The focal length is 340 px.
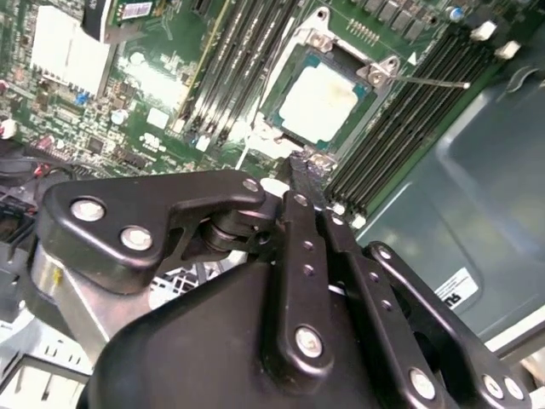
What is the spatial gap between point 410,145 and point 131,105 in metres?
0.20

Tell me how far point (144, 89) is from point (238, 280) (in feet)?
0.67

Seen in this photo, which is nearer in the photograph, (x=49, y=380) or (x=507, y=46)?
(x=507, y=46)

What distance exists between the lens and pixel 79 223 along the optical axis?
0.215 ft

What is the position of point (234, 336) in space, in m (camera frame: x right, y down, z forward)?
(-0.007, 0.026, 0.064)

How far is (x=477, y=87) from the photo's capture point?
22.5cm

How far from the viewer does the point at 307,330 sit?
0.07 m

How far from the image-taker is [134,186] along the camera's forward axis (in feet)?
0.28

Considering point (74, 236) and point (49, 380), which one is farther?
point (49, 380)

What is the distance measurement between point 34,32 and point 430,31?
256 mm

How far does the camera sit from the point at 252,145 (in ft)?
0.81

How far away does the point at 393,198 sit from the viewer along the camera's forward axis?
266mm

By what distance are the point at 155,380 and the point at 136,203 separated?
42 millimetres

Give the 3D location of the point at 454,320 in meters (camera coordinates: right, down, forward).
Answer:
(0.055, 0.035, 0.100)

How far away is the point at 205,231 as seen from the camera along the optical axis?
0.11 m

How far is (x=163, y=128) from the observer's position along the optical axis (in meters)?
0.25

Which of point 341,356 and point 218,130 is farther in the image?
point 218,130
